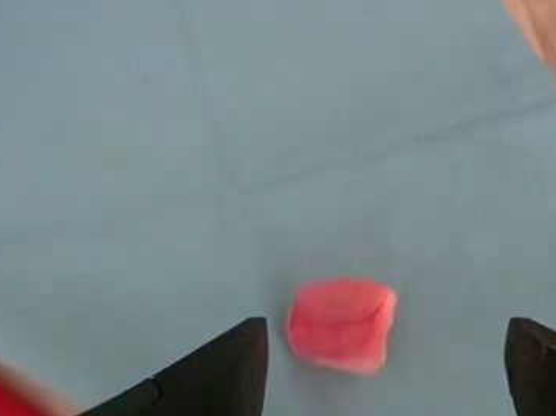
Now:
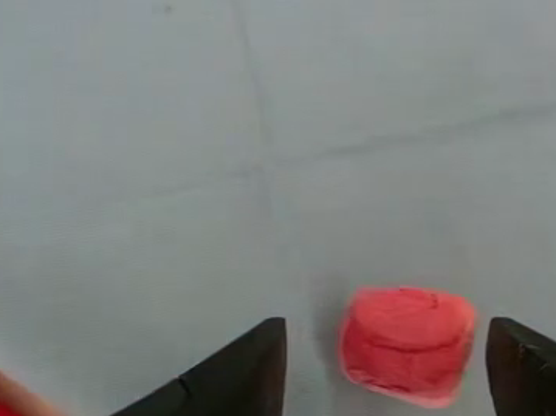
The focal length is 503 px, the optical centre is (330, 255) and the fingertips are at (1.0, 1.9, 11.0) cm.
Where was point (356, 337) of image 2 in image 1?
[300, 320]
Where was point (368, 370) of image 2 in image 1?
[307, 340]
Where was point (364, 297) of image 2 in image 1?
[306, 289]
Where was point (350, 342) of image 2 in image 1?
[296, 324]
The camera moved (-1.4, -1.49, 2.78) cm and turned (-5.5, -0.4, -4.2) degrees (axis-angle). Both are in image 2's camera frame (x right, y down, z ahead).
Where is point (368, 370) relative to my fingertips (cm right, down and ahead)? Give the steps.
Match in image 1: (307, 340)
Lens distortion: small
Without the rotation = (307, 340) rotated by (5.5, 0.4, 4.2) degrees = (306, 289)
Shift in y = 289 - 370 = -81 px
Pixels from centre = 289 - 255 = 34 px
Depth = (focal length · move down - pixels from centre · move ahead) / shift = (503 · (-1.49) - 34 · 2.78) / (-81) = (-749.47 - 94.52) / (-81) = -843.99 / (-81) = 10.4 cm
Right of the camera = (x - centre x) · depth / focal length = (368 - 330) · 10.4 / 503 = 0.8 cm
Down from the camera = (y - centre y) · depth / focal length = (370 - 255) · 10.4 / 503 = 2.4 cm
From the fingertips = (right, down, depth) - fingertips = (0.8, 2.4, 10.4) - (1.0, 1.9, 11.0) = (-0.2, 0.5, -0.6) cm
Between the fingers? yes
